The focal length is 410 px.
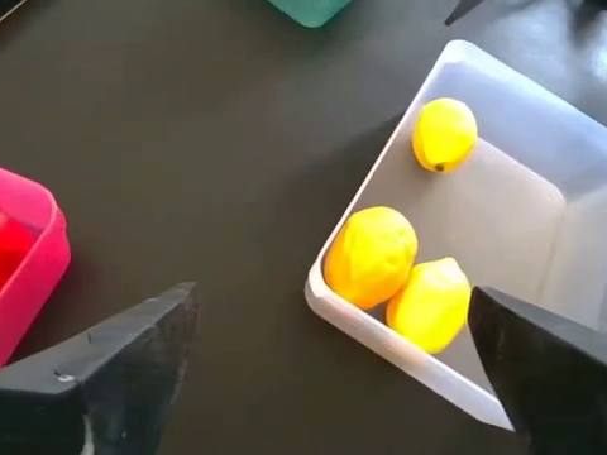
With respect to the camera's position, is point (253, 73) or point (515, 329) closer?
point (515, 329)

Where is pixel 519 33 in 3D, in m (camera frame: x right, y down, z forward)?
(0.245, -0.221, 0.474)

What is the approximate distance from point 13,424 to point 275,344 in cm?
23.3

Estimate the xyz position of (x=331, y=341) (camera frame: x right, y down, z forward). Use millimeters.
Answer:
(19, 79, 283)

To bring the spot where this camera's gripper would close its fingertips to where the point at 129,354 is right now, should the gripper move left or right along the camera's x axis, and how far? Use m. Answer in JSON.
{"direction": "left", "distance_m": 0.037}

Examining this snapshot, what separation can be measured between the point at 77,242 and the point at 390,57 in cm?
32.5

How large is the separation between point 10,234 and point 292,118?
0.22 metres

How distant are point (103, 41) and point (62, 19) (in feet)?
0.12

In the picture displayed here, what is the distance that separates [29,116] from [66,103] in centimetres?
2.7

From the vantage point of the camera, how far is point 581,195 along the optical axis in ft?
1.22

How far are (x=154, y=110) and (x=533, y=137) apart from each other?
32.4 centimetres

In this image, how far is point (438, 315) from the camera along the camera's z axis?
259mm

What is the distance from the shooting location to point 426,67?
41.3 centimetres

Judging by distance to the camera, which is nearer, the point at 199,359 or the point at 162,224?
the point at 199,359

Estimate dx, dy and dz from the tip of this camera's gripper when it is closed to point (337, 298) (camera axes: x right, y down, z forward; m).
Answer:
(0.013, 0.020, 0.122)

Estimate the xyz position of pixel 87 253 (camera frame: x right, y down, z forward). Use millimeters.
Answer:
(-141, 17, 260)

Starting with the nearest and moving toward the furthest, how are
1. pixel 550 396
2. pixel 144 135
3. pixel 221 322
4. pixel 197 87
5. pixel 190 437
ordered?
1. pixel 550 396
2. pixel 190 437
3. pixel 221 322
4. pixel 144 135
5. pixel 197 87

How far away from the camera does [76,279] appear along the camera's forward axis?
0.827 feet

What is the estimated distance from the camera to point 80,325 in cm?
24.3

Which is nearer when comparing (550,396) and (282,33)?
(550,396)

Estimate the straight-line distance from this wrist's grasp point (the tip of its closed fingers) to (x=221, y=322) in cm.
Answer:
17.3

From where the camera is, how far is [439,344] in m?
0.26

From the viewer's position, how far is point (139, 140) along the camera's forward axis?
0.984ft

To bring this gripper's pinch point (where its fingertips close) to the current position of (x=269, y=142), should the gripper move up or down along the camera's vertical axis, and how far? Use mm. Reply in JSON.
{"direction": "up", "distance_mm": 89}

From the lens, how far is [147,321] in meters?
0.08

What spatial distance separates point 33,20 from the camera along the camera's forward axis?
0.31 meters

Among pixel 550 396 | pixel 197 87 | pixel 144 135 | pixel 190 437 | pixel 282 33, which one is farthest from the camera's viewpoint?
pixel 282 33
